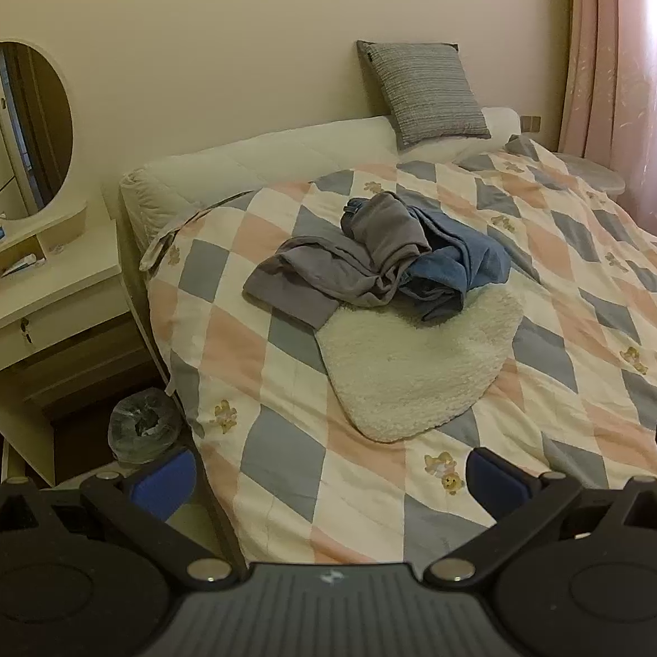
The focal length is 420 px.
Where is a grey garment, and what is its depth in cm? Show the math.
Pixel: (310, 275)
Opposite edges: (270, 305), (422, 228)
Size in pixels = √((422 - 270)² + (305 - 228)²) = 170 px
Actual size ≈ 30.6 cm
Distance = focal length × actual size / size in pixels = 420 × 30.6 / 170 = 75.6 cm
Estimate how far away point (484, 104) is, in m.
1.494
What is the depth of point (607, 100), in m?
1.406
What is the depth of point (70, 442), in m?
1.324
